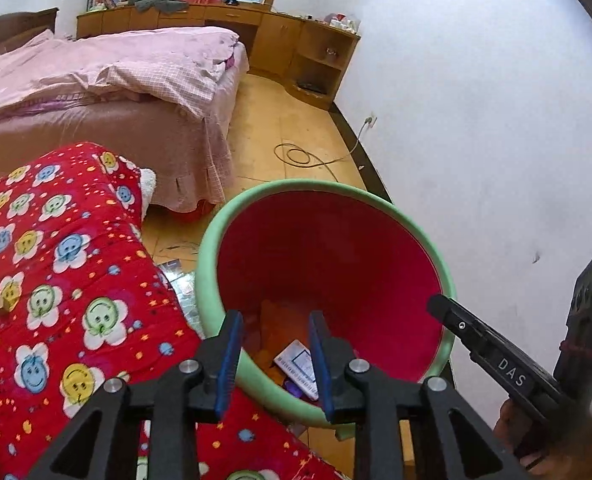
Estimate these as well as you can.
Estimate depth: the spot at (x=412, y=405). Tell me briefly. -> Somewhere near 6.3 cm.
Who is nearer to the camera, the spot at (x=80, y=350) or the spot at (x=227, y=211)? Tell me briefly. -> the spot at (x=80, y=350)
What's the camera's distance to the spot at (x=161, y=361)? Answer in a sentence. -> That's 13.3 cm.
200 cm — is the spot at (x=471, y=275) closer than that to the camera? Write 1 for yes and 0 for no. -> 1
